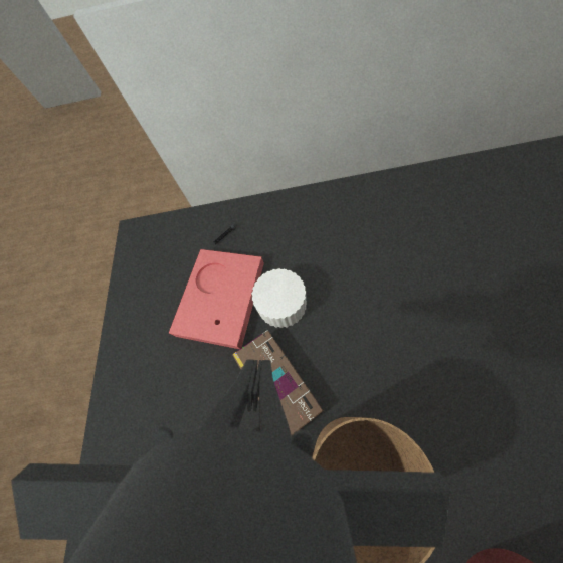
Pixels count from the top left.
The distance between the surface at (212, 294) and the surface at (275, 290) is 3 inches.
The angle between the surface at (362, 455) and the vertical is 90 degrees.
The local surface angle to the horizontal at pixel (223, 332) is 0 degrees.
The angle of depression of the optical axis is 64 degrees.
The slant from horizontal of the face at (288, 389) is 0 degrees.
